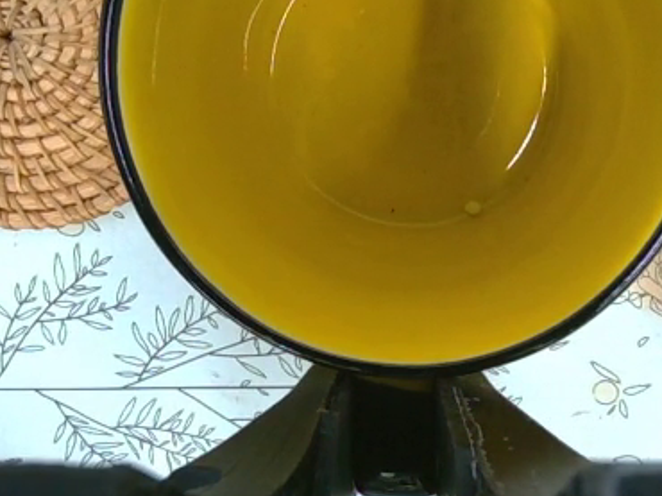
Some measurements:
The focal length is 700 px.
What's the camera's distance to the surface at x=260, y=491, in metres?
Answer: Close to 0.069 m.
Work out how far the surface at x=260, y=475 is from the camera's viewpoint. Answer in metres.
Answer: Somewhere near 0.075 m.
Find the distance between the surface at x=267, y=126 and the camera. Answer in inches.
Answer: It's 5.7 in away.
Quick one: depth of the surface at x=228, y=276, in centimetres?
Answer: I'd estimate 10.7 cm.
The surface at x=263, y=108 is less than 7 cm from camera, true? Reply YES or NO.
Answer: NO
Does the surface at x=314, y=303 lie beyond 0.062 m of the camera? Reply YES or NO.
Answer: YES
